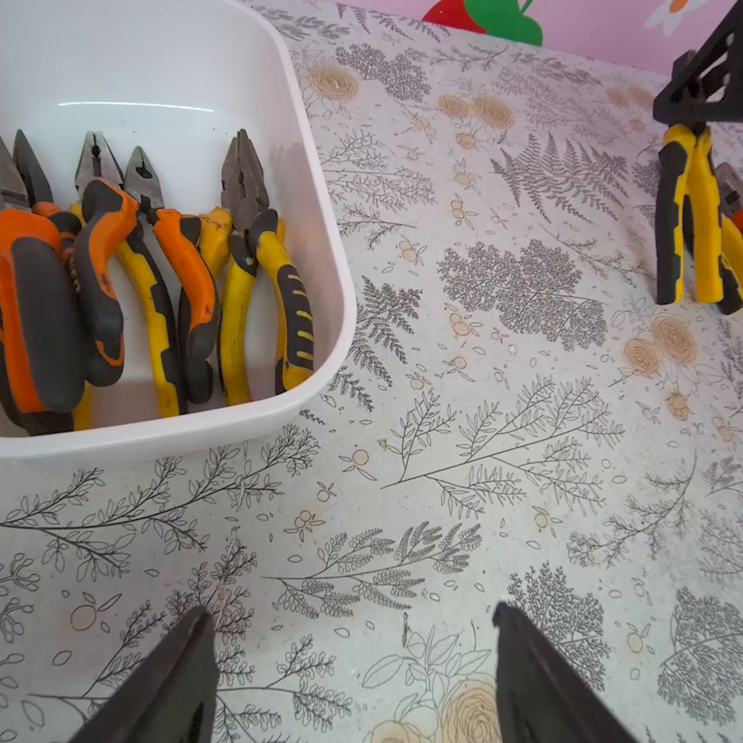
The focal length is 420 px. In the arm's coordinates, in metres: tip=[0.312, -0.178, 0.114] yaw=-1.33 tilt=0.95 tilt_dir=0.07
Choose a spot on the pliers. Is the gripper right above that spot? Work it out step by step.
Pliers: pixel (259, 230)
Spot straight below the gripper: (314, 613)
Gap right in the image ≈ -0.042 m
Gap up in the image ≈ 0.162 m
Image right, in the arm's axes = (cos(yaw), sin(yaw)) = (cos(-1.33), sin(-1.33)) = (0.238, -0.971)
Image up, in the arm's axes = (-sin(yaw), cos(yaw)) = (0.971, 0.238)
Move = gap right * image right + gap up * image up = -0.042 * (0.238, -0.971) + 0.162 * (0.971, 0.238) = (0.147, 0.079) m
Target = tip + move = (0.312, -0.178) + (0.147, 0.079) = (0.459, -0.099) m
Length of the move = sqrt(0.147^2 + 0.079^2) = 0.167 m
Lined up (within 0.02 m)? 0.167 >= 0.02, so no
